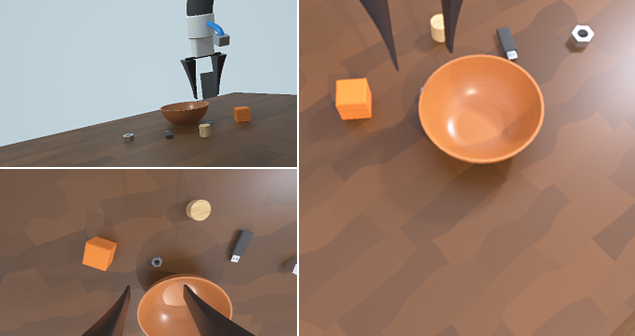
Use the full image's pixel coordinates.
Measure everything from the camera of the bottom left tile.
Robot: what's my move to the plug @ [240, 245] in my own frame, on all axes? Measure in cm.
right 13.4 cm, up 4.7 cm, forward 5.7 cm

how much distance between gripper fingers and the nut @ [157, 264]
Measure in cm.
7.6 cm

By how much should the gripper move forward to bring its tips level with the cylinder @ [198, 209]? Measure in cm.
3.5 cm

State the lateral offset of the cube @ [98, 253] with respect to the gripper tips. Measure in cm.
left 8.1 cm

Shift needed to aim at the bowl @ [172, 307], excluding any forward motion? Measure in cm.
right 3.8 cm, down 8.3 cm

